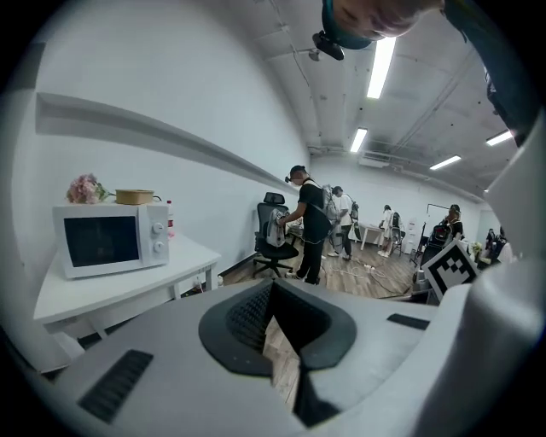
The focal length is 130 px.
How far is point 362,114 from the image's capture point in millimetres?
2156

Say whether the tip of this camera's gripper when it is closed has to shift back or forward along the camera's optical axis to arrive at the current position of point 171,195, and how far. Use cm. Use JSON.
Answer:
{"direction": "forward", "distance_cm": 71.0}

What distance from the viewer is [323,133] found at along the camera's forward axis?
3323mm

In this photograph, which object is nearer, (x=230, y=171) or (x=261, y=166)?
(x=230, y=171)

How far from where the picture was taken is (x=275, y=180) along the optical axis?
248.6 centimetres

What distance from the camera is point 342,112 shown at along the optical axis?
226.4 cm

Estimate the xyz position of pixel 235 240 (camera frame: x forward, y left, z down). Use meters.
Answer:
(1.676, 0.485, 0.331)

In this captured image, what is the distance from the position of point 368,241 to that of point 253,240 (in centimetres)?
426.0

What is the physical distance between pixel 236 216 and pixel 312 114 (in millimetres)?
2729

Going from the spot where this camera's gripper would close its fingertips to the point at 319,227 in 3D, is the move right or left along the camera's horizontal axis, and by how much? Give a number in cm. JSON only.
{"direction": "right", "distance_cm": 51.8}

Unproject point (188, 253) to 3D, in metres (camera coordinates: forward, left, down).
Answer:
(0.581, 0.426, 0.192)

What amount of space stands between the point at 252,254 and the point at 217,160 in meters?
1.62

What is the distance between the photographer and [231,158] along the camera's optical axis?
4.305 feet

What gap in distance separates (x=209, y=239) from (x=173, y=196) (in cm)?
57.9

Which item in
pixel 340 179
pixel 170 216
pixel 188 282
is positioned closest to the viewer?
pixel 170 216

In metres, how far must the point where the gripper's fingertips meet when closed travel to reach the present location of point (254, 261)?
2.04

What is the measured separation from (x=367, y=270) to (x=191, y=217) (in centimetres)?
304.0

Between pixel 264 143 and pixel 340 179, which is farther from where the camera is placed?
pixel 340 179

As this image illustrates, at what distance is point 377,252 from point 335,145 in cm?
372.3

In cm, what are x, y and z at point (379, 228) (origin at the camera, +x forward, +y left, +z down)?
(334.7, -339.4, 40.0)

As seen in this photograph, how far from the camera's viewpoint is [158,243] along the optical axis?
0.38m

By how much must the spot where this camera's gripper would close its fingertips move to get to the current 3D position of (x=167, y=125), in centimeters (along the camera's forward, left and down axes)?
(45.7, 64.7, -61.4)

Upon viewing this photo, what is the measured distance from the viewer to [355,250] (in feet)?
10.75

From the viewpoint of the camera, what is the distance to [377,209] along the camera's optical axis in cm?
389.1

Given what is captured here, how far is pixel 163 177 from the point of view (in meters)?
0.74

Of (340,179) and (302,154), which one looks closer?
(302,154)

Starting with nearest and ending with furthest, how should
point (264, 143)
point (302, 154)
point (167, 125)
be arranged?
point (167, 125), point (264, 143), point (302, 154)
